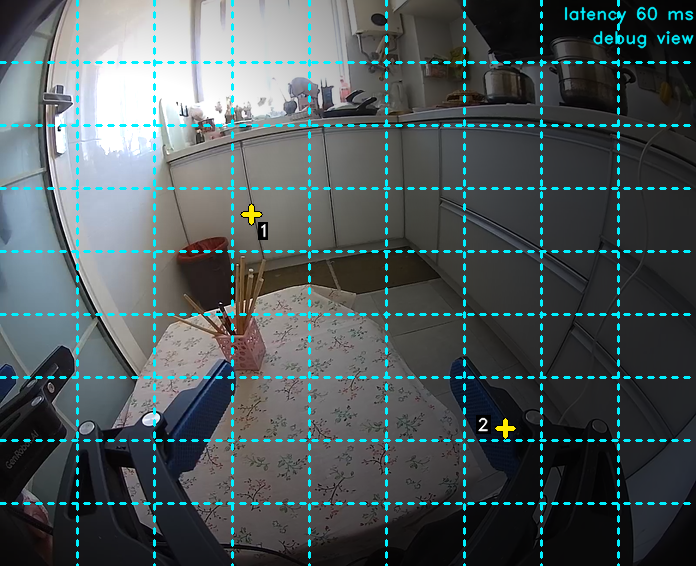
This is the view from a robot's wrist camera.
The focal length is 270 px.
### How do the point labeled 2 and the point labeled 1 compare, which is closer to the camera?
point labeled 2

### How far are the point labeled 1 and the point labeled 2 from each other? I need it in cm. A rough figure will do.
139

